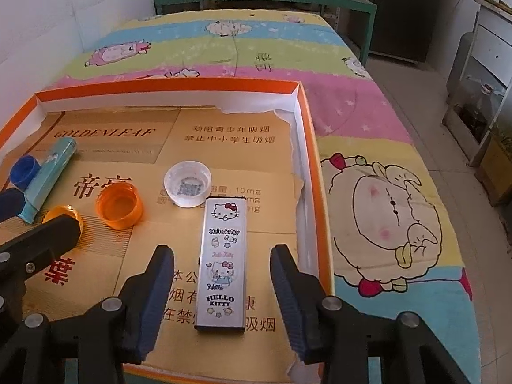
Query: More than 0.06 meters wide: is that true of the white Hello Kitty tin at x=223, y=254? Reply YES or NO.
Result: NO
